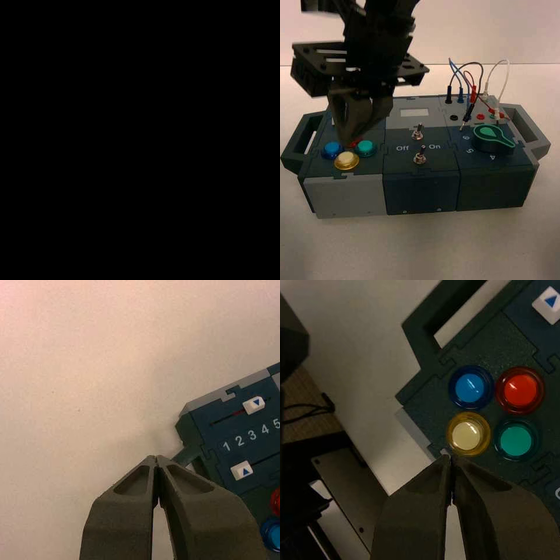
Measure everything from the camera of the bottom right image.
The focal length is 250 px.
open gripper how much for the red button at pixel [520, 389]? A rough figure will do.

3 centimetres

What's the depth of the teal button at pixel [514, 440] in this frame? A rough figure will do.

17 centimetres

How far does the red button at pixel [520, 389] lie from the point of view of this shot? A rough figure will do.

16 centimetres

